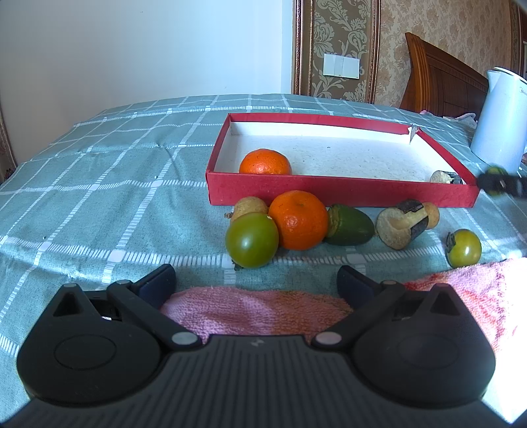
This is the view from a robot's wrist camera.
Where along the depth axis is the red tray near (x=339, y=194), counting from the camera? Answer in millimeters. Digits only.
205
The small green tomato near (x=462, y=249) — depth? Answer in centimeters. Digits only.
14.0
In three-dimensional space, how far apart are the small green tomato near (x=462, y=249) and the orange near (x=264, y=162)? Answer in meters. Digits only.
0.181
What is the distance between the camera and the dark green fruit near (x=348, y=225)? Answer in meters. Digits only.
0.167
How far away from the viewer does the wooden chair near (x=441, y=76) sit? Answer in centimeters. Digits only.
88.6
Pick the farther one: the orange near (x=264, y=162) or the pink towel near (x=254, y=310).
orange
